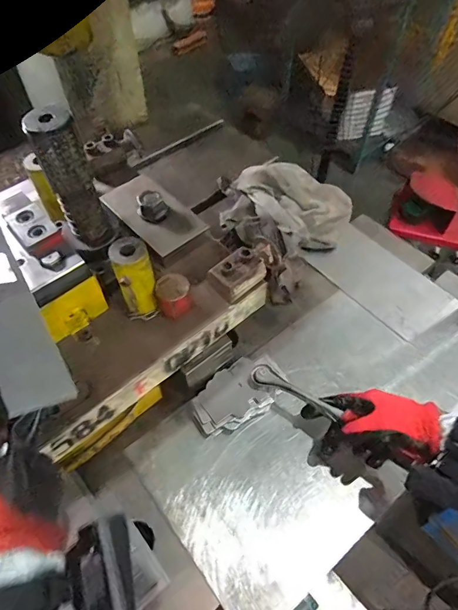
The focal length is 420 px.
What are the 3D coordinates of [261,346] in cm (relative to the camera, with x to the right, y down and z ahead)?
(4.8, 6.2, 62.4)

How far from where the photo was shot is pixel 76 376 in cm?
46.3

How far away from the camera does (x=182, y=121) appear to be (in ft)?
3.375

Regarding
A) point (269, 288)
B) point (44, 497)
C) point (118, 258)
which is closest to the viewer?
point (44, 497)

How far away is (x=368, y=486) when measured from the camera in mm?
515

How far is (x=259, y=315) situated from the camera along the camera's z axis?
65.2 cm

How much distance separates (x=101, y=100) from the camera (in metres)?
0.863

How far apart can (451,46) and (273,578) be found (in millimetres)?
2796

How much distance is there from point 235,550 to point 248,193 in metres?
0.551

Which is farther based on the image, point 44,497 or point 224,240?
point 224,240

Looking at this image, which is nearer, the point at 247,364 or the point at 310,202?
the point at 247,364

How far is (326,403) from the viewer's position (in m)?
0.500

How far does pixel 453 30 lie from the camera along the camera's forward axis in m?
2.218

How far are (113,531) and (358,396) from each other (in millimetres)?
302

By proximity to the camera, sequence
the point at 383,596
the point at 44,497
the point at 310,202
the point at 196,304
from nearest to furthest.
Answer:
the point at 44,497 → the point at 196,304 → the point at 310,202 → the point at 383,596

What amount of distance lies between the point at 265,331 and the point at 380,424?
23.4cm

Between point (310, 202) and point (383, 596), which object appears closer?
point (310, 202)

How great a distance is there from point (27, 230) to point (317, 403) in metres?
0.385

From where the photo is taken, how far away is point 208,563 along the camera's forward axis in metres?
0.472

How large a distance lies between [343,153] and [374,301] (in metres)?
2.039

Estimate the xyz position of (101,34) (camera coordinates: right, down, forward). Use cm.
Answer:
(-23.7, -50.4, 78.2)

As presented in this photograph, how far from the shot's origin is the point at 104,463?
1.702 ft

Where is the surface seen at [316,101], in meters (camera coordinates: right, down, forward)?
(0.483, -1.120, 2.309)
